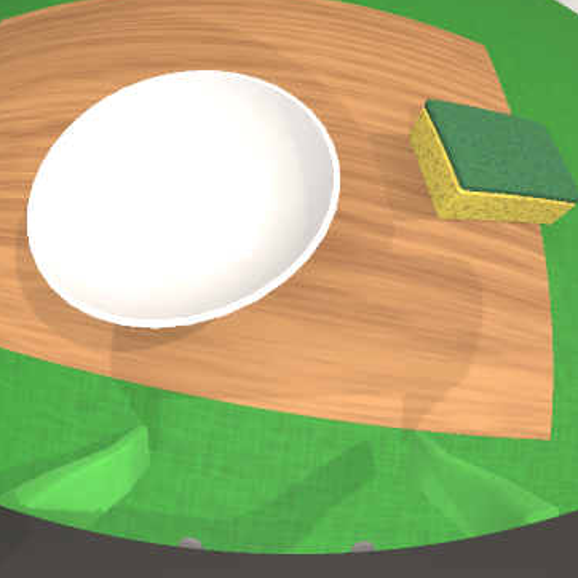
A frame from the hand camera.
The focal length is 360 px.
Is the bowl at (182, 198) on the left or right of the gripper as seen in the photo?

left

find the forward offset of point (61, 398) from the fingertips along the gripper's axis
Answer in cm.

1.4

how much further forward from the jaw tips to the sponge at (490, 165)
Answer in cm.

3.2

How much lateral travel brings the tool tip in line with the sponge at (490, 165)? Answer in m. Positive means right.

0.116

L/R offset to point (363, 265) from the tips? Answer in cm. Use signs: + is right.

4.2

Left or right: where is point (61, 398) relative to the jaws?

left

